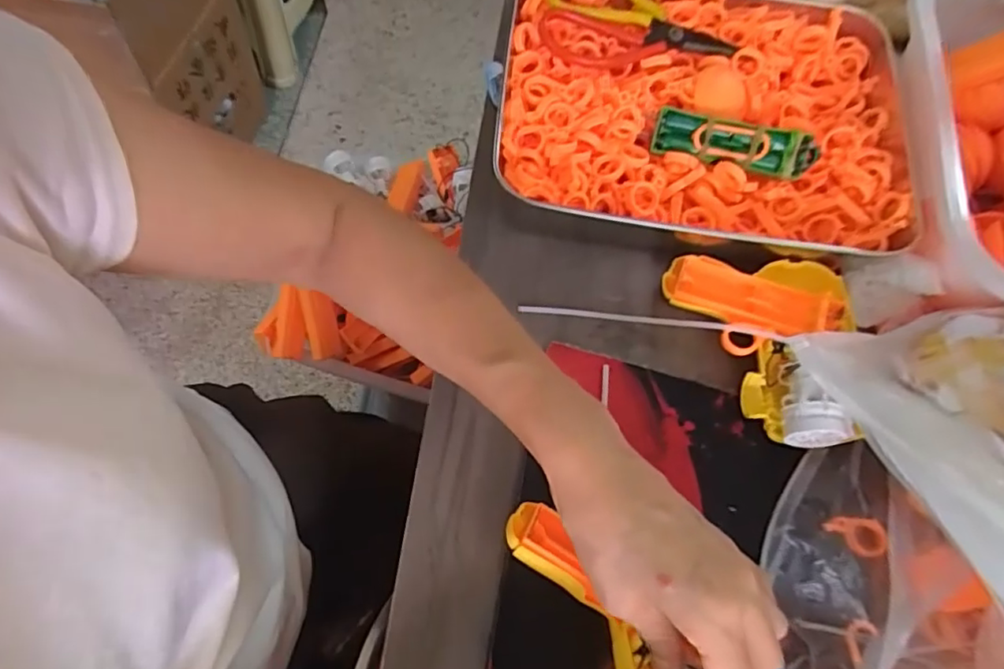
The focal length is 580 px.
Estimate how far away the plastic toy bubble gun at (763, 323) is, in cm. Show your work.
Endpoints: (662, 293), (846, 293)
Physical size ~ 12.7 cm
Apparent size = 846 - 662 = 184 px
Depth = focal length * physical size / apparent size = 580 * 12.7 / 184 = 40.0 cm
